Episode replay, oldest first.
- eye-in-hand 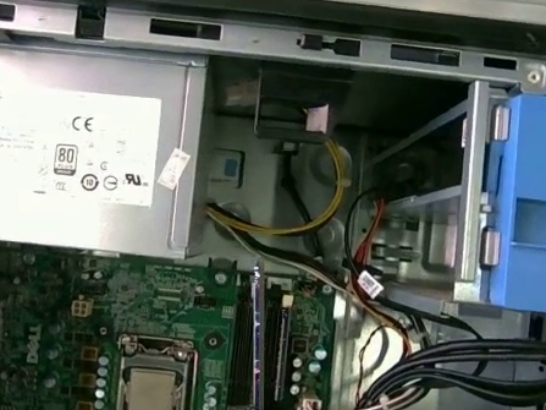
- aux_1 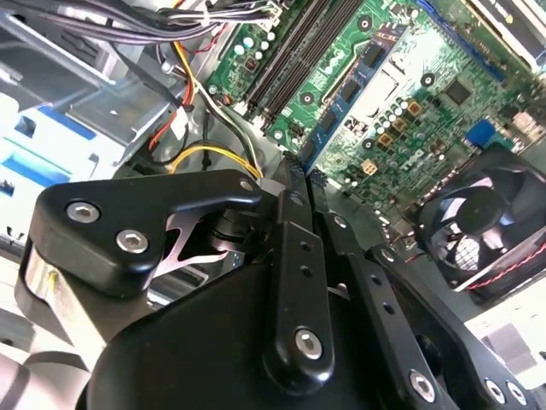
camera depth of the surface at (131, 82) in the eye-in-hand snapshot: 19.0 cm
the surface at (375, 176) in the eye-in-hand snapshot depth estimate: 33.8 cm
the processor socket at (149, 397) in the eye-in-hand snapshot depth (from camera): 30.8 cm
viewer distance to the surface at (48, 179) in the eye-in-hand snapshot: 18.4 cm
